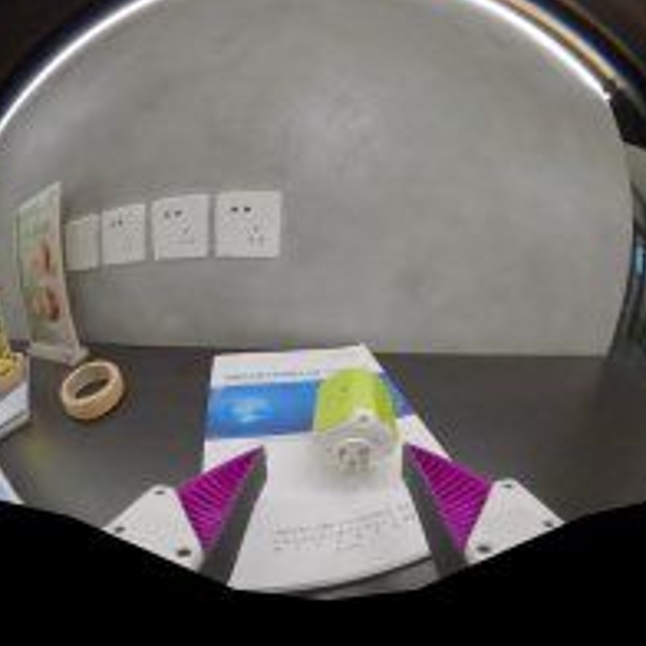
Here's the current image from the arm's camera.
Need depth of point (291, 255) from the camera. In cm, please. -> roughly 38.9 cm
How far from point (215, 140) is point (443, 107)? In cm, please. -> roughly 33.2 cm
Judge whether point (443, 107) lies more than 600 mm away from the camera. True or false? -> false
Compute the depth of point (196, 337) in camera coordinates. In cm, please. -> roughly 42.7 cm
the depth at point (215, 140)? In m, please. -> roughly 0.316 m
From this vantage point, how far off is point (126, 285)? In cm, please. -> roughly 38.3 cm
